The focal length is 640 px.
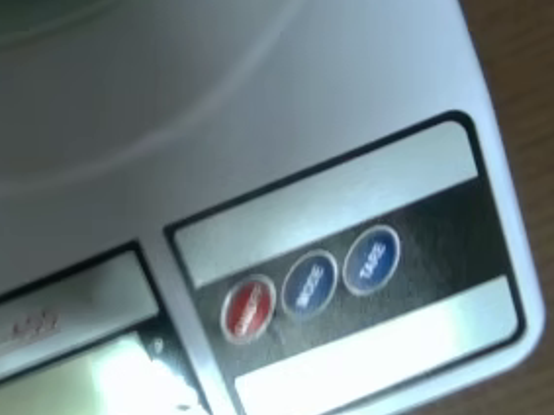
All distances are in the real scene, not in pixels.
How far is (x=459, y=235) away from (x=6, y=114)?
0.098 metres

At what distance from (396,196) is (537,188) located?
46 mm

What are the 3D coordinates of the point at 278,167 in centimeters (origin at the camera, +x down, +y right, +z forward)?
(-0.8, 0.0, 13.5)

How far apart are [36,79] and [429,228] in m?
0.087

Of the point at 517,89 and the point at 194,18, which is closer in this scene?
the point at 194,18

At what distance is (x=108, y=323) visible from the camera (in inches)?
5.16

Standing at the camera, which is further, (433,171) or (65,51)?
(433,171)

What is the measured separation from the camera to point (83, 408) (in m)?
0.132

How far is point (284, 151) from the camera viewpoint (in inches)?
5.30

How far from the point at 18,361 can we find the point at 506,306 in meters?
0.108

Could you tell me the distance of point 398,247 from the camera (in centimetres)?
14.3

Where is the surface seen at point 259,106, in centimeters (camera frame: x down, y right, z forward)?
(-2.0, -0.4, 13.2)

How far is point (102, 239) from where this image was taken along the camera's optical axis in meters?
0.128

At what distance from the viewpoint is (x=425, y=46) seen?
139 mm

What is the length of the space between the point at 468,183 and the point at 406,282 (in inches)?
0.97

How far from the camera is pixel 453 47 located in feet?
0.460

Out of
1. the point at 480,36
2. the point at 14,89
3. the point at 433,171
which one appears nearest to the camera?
the point at 14,89

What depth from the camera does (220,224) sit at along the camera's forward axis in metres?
0.134

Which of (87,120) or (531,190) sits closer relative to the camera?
(87,120)

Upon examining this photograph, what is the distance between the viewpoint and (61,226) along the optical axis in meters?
0.126

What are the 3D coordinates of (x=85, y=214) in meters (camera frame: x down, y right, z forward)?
(0.001, -0.039, 0.126)

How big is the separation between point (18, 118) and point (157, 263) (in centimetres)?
4.1

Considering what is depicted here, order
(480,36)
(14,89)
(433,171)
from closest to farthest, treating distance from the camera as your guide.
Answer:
(14,89), (433,171), (480,36)
